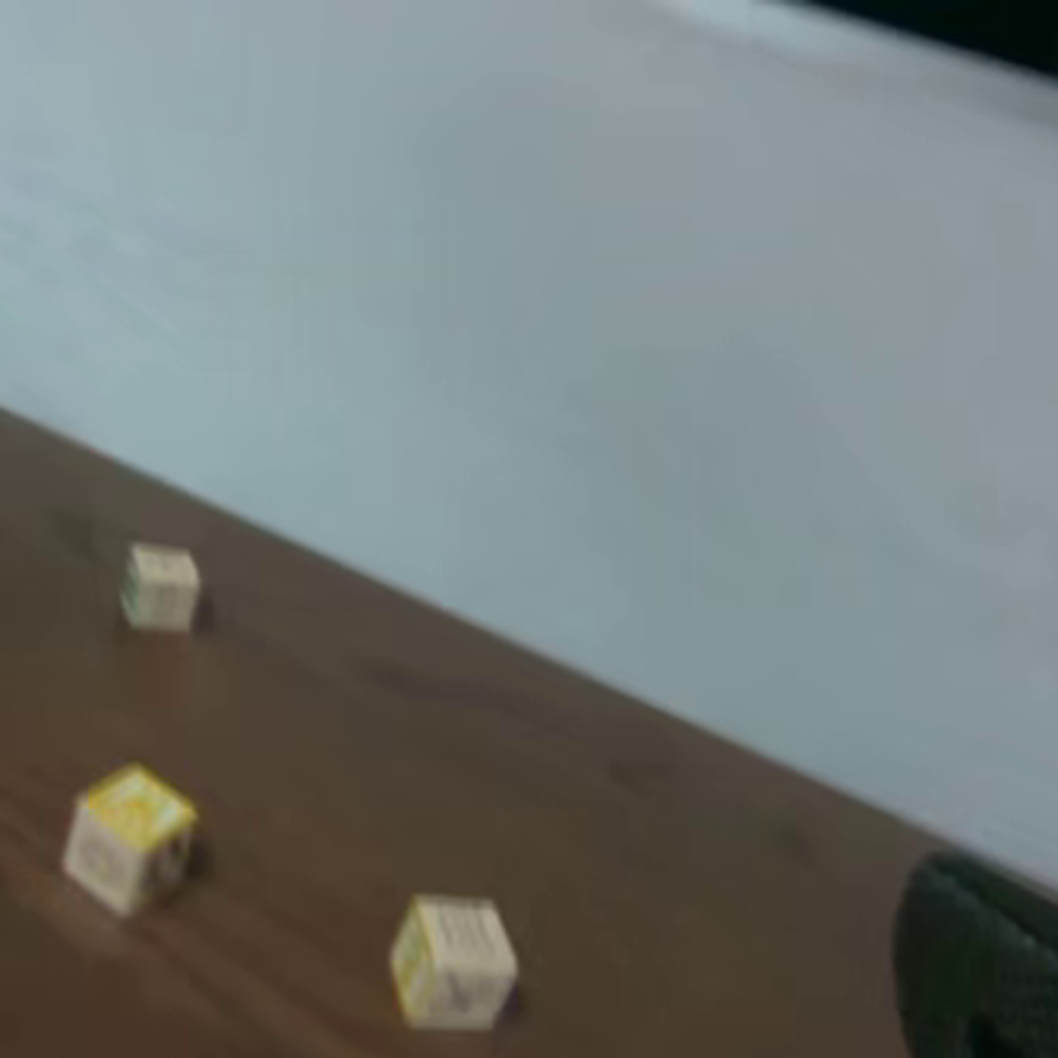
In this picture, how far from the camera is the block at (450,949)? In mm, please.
~338 mm.
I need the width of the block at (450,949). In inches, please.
~1.7 in.
